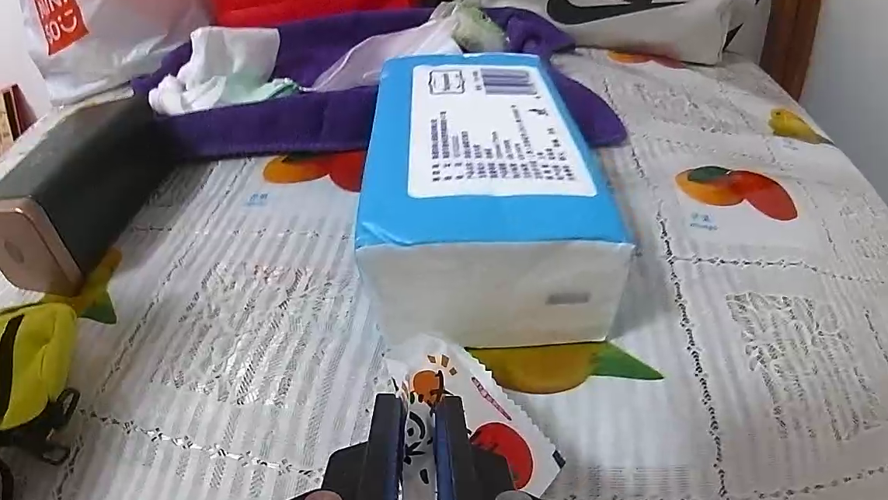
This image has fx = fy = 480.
Is the 20 cm opening of the gripper wide enough for the tissue pack at pixel (492,237)? Return a boolean.
Answer:
True
In the wrist camera's frame, what's the left/right, up/down and forward/back translation from the tissue pack at pixel (492,237) to the small printed packet at pixel (423,367)? In centimeters, please. Round it. Positive means right and up and forward.
Answer:
[-2, -4, +0]
